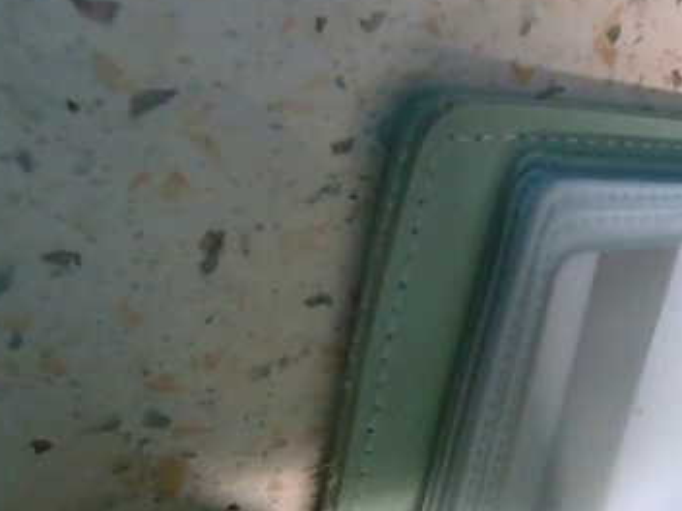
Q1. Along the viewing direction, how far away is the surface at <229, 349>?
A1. Roughly 7.5 centimeters from the viewpoint.

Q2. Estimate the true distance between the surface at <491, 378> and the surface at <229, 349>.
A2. Approximately 2.9 centimeters.

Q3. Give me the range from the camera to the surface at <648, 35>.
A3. Looks like 8.2 centimeters.

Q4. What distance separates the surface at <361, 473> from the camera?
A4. Depth: 8.9 centimeters.

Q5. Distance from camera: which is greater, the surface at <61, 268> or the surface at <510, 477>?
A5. The surface at <510, 477> sits farther back.

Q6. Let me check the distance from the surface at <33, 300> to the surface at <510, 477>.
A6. That's roughly 5.5 centimeters.

